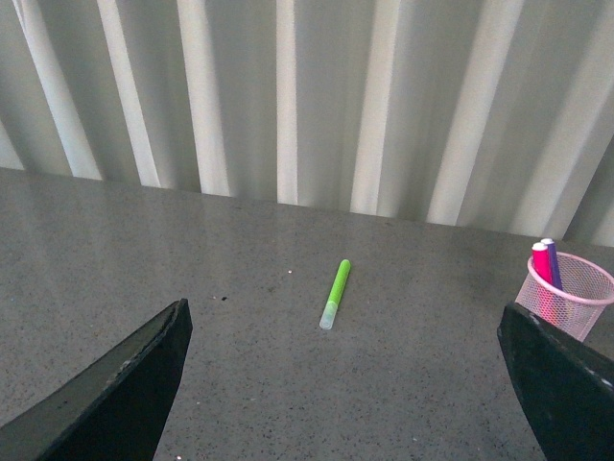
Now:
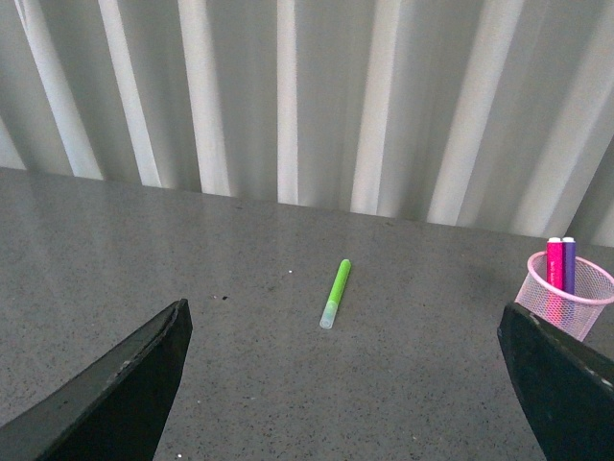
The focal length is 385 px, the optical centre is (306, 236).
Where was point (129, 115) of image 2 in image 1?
[128, 116]
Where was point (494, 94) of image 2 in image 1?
[494, 94]
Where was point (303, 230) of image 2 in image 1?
[303, 231]
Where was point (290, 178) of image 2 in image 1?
[289, 178]
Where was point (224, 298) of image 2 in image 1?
[224, 298]
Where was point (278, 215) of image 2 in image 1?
[278, 215]
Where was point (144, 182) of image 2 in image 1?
[143, 183]
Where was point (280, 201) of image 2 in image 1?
[280, 201]
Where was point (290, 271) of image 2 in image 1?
[289, 271]
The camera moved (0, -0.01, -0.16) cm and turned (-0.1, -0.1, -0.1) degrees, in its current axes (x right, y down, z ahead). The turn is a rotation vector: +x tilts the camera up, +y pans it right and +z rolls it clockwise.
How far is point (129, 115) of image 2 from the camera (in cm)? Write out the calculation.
Match in image 1: (128, 116)
Lens distortion: small
Without the rotation = (128, 116) rotated by (0.1, 0.1, 0.1) degrees = (129, 115)
Parallax in x = 129 − 129 = 0 px, too small to triangulate
Depth by eye ≈ 68.6 cm
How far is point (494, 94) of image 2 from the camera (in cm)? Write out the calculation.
Match in image 1: (494, 94)
Lens distortion: small
Without the rotation = (494, 94) rotated by (0.1, 0.1, 0.1) degrees = (495, 93)
Parallax in x = 495 − 494 = 1 px, too small to triangulate
Depth by eye ≈ 56.2 cm
